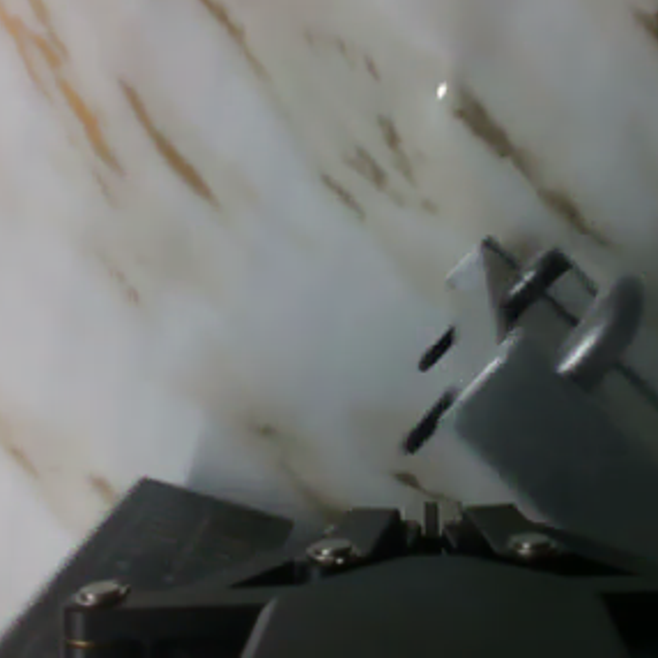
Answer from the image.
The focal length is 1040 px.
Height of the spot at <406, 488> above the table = 0 millimetres.
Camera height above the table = 502 millimetres.
